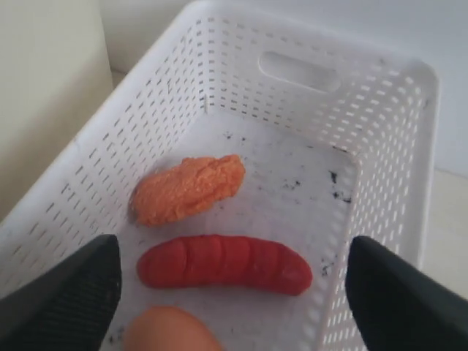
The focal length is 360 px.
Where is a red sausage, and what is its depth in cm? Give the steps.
Pixel: (223, 264)
Endpoints: (140, 259), (311, 268)
Size in pixels = sqrt((311 - 140)**2 + (268 - 259)**2) = 171 px
Real size ~ 9.3 cm
Depth = focal length * real size / size in pixels = 360 * 9.3 / 171 = 19.6 cm
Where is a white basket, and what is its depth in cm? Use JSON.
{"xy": [380, 146], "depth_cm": 22.8}
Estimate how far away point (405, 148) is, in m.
0.184
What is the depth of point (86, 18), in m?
0.197
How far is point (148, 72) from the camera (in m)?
0.184
